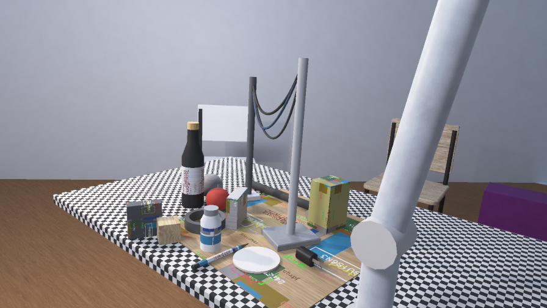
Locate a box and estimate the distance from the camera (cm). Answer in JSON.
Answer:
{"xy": [143, 218], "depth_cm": 74.9}

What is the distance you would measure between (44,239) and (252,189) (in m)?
1.787

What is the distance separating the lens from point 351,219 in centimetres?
92.1

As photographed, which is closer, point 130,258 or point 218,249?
point 218,249

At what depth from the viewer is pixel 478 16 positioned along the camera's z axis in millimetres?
352

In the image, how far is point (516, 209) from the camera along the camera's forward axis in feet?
5.889

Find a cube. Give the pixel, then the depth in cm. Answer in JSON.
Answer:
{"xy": [168, 230], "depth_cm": 72.8}

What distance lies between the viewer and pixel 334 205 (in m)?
0.819

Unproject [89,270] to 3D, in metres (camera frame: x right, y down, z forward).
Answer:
(-1.006, 0.636, 1.873)

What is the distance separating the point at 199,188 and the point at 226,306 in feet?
1.368

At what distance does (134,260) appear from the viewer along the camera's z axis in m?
1.998

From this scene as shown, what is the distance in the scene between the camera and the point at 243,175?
125.1 cm

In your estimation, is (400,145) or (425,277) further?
(425,277)

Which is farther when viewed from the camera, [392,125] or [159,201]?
[392,125]

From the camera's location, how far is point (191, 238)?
0.764 m

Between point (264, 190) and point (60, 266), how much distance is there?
1.505 m

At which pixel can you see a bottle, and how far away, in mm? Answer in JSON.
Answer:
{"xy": [210, 229], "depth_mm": 700}

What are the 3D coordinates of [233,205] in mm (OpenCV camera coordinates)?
(-94, 121, 804)

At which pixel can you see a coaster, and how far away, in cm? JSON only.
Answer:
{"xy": [256, 260], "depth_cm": 68.6}

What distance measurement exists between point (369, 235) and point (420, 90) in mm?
191

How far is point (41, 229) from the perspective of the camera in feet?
7.518
